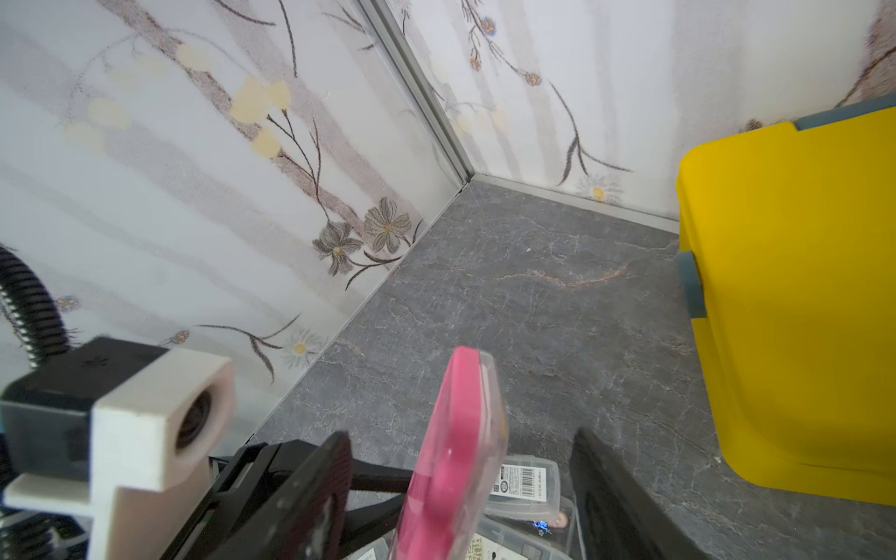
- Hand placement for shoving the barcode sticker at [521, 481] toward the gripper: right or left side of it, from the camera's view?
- Right.
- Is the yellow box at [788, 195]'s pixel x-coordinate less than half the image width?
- No.
